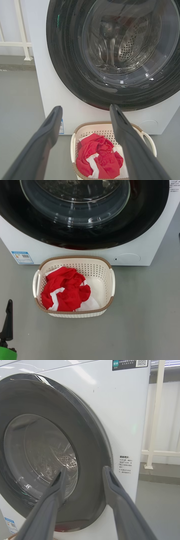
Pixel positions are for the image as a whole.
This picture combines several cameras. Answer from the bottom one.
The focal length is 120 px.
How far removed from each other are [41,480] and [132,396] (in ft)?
1.305

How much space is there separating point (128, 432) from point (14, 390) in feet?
0.951

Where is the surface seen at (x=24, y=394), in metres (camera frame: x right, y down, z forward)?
(-0.157, -0.133, 0.280)

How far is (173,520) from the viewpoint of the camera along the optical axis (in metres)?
0.698

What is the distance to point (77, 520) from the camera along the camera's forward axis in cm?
35.7

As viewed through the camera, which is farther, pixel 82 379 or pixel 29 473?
pixel 29 473

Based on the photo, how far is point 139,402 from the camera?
0.258m

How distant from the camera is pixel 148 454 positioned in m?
1.046

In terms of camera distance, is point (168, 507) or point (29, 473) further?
point (168, 507)

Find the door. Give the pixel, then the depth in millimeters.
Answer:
[86,442], 270 millimeters

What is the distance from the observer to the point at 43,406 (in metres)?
0.282

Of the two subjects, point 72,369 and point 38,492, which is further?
point 38,492

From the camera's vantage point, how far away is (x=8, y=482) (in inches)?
16.91

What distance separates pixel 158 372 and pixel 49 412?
878mm

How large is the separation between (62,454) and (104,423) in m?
0.168

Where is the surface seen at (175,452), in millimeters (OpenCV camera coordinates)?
(658, 20, 984)

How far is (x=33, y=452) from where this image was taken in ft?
1.382

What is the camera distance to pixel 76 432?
0.272 meters
